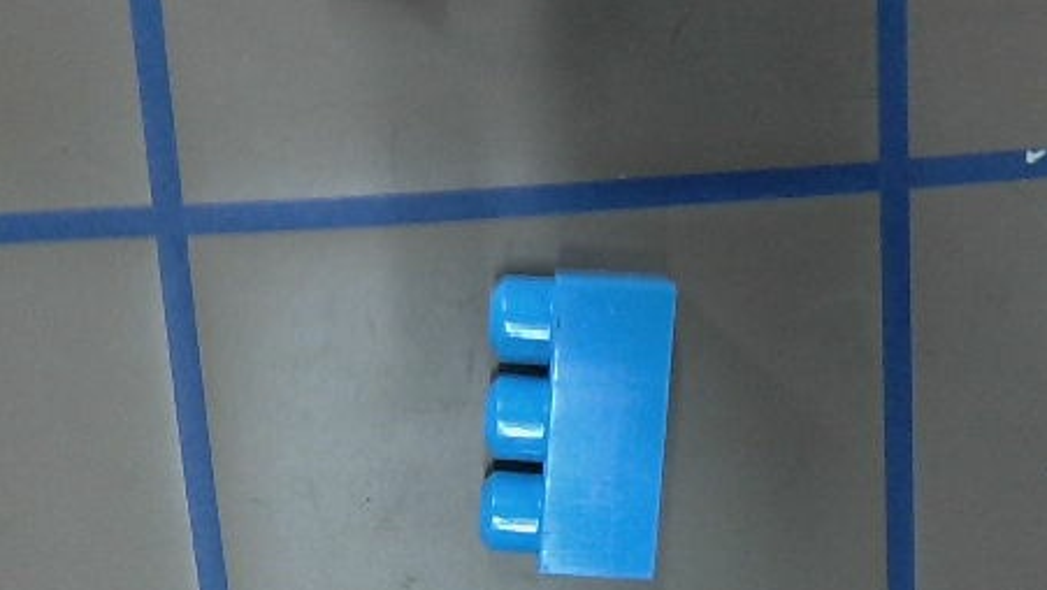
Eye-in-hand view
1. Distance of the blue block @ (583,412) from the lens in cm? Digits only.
34
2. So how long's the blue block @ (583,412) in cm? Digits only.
10
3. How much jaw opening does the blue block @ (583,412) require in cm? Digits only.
6
